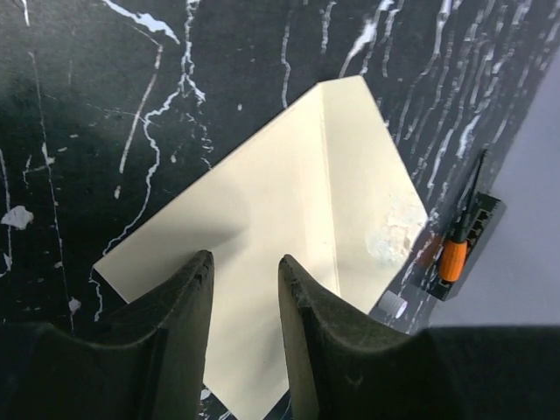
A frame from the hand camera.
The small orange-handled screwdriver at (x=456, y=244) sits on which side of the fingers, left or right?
right
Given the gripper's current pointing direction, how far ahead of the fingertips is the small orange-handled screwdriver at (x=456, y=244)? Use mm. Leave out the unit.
189
